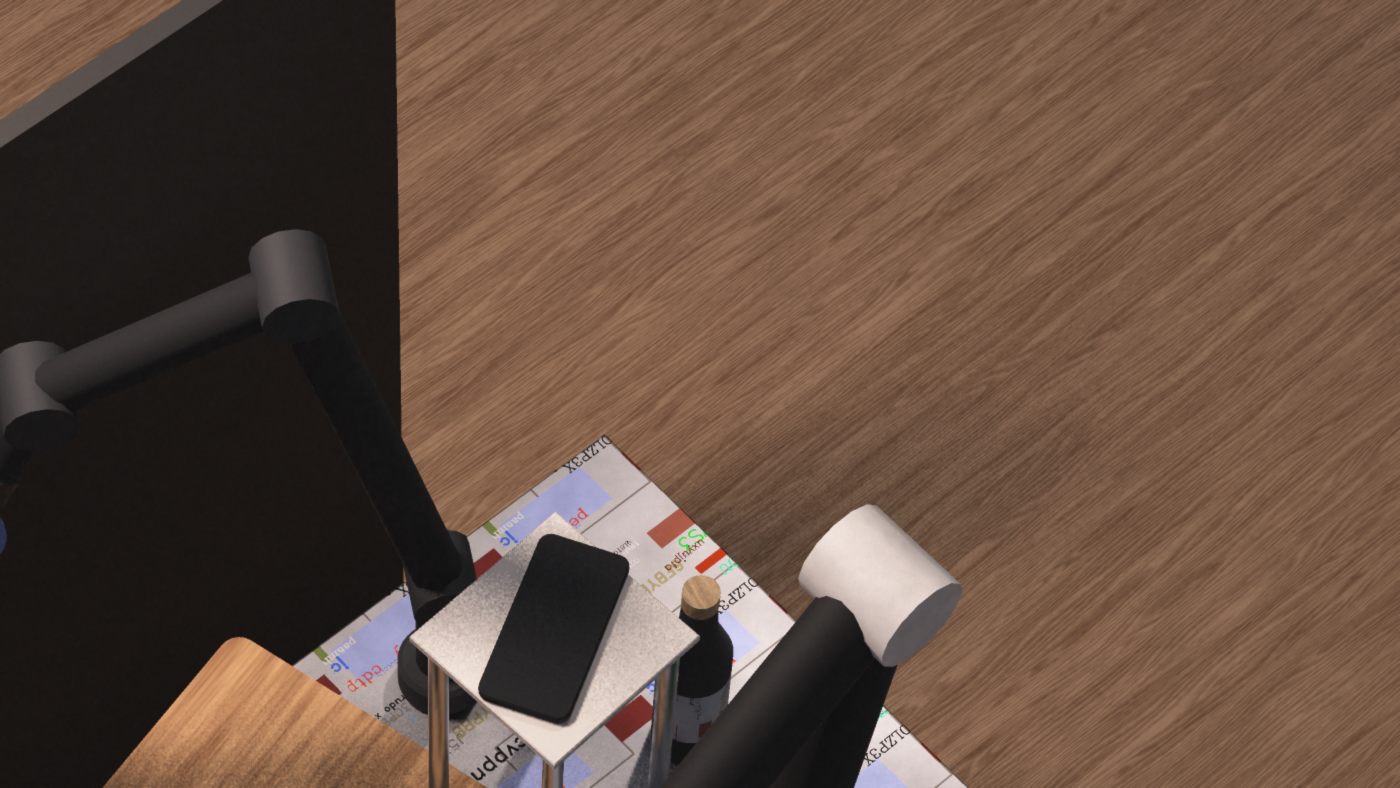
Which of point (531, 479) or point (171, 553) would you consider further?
point (531, 479)

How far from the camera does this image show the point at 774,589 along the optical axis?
15.101ft

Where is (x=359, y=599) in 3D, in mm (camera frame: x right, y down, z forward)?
(-332, 201, 4428)

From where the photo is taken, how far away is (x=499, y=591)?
342.4 cm

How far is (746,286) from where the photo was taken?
479.8 cm

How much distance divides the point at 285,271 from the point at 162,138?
1.485 ft

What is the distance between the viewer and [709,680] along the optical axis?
139.79 inches

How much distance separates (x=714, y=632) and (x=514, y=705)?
0.727 ft

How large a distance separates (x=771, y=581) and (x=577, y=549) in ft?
3.884

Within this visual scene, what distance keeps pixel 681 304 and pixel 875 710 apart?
5.772 ft

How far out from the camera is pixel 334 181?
3811 mm

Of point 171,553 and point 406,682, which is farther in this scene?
point 171,553

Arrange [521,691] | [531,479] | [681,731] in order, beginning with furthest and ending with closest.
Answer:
[531,479] > [681,731] > [521,691]

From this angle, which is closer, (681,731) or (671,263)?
(681,731)

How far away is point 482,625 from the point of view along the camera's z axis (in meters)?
3.408

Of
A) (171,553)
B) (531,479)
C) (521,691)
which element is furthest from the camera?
(531,479)

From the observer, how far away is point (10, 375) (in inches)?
128.59

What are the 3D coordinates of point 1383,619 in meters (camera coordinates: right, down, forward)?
(0.696, 0.230, 4.618)

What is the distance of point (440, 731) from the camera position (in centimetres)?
351.2

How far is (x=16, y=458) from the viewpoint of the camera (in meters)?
3.297

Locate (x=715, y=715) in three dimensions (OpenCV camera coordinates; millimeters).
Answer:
(12, 256, 3607)

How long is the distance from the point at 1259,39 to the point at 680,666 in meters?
1.705

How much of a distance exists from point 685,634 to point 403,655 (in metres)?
0.345
